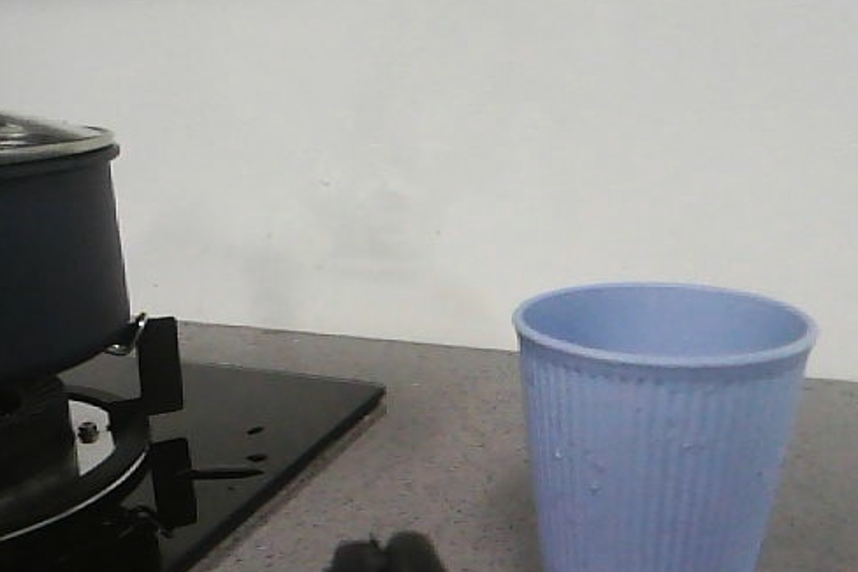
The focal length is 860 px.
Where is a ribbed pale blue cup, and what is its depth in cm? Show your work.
Location: (661, 386)
Opposite edges: (535, 484), (776, 484)
Apparent span = 776 − 535 = 241 px
Actual span ≈ 6.4 cm
Distance from the camera = focal length × actual span ÷ apparent span = 860 × 6.4 ÷ 241 = 22.8 cm
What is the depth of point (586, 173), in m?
0.523
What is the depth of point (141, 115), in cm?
63.4
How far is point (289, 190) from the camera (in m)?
0.603
